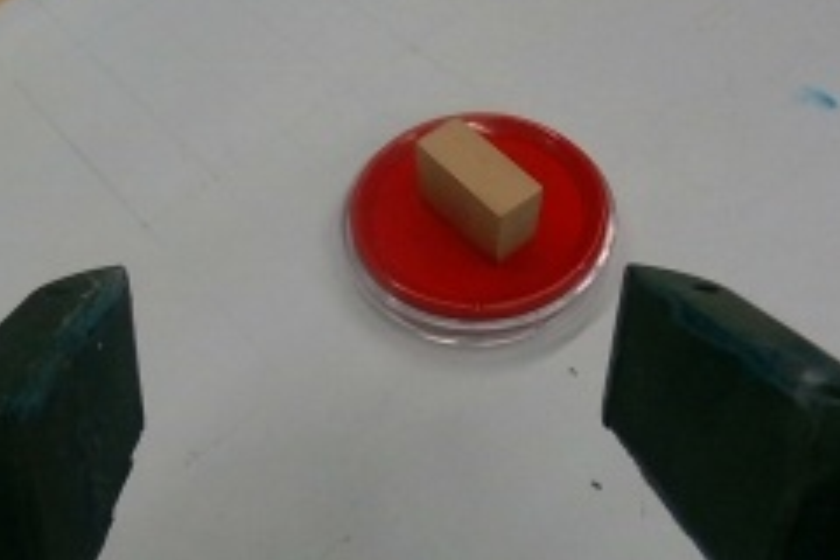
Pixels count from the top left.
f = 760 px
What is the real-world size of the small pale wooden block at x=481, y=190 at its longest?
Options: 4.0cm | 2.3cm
4.0cm
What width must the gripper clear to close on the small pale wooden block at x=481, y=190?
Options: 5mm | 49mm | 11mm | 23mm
23mm
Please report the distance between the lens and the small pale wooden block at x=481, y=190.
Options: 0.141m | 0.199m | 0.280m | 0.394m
0.199m
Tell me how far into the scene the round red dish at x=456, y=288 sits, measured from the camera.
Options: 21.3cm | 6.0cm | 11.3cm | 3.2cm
21.3cm
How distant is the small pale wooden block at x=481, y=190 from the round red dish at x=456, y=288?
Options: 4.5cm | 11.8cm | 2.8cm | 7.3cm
2.8cm
